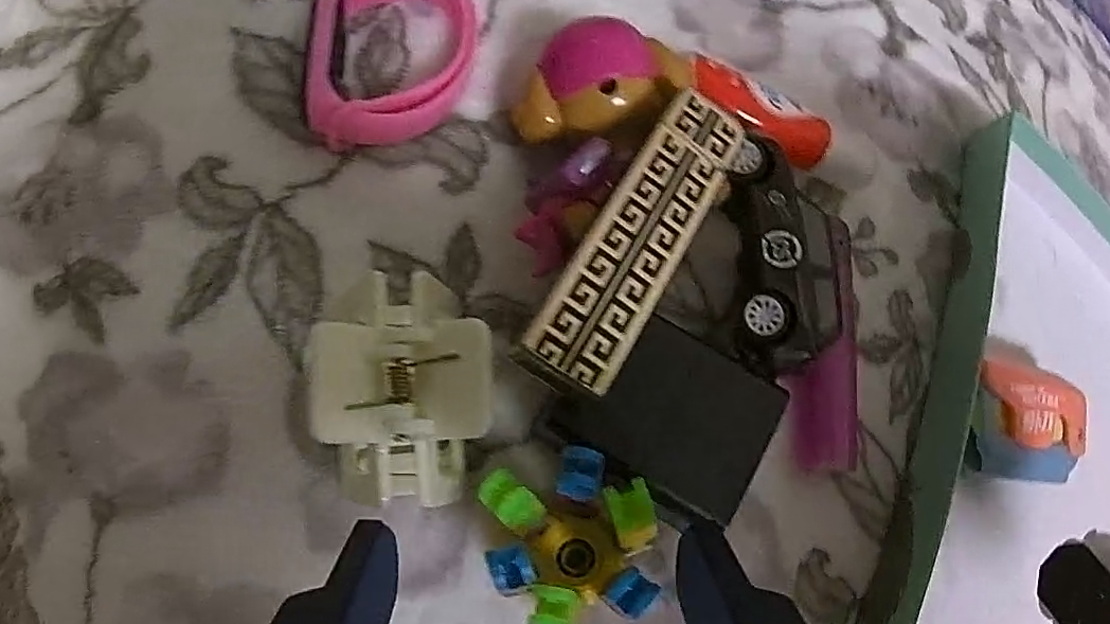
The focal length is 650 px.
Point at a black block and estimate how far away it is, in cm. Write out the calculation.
Position in the image: (682, 415)
Endpoints: (632, 474), (713, 347)
Size in pixels = √((713 − 632)² + (474 − 347)²) = 151 px
Physical size ≈ 3.6 cm
Depth = focal length × physical size ÷ size in pixels = 650 × 3.6 ÷ 151 = 15.5 cm
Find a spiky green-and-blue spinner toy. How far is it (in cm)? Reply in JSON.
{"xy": [572, 540], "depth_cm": 14.7}
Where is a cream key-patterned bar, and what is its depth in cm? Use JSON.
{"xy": [623, 254], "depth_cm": 13.8}
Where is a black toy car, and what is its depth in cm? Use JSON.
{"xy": [789, 265], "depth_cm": 15.6}
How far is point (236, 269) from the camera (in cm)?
16.1
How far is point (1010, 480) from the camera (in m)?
0.186
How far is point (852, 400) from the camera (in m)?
0.181
